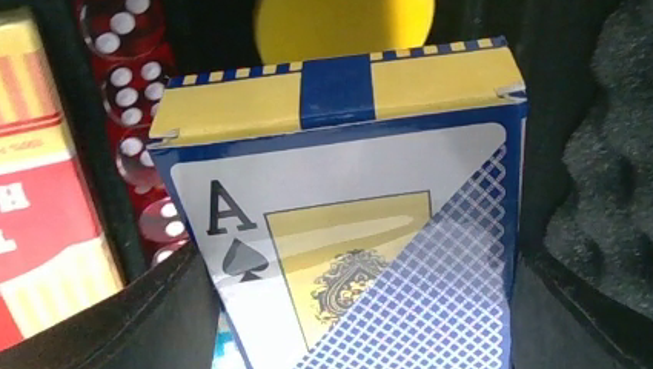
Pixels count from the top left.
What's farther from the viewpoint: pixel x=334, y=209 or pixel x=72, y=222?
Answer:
pixel x=72, y=222
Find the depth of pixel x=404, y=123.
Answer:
approx. 0.108 meters
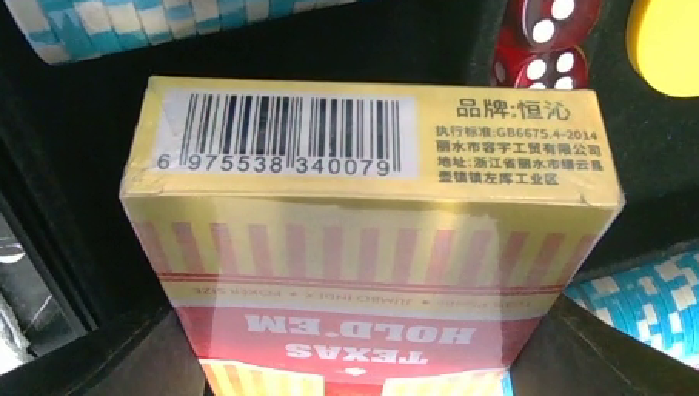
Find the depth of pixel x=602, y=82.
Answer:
approx. 0.164 meters
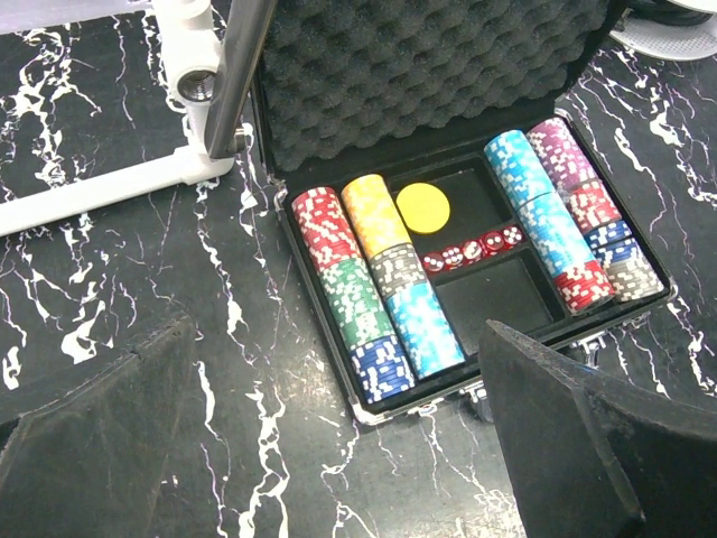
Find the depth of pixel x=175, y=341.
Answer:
approx. 0.132 meters
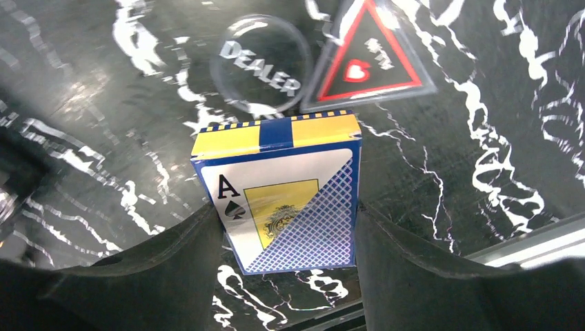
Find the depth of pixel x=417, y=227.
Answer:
approx. 0.224 meters
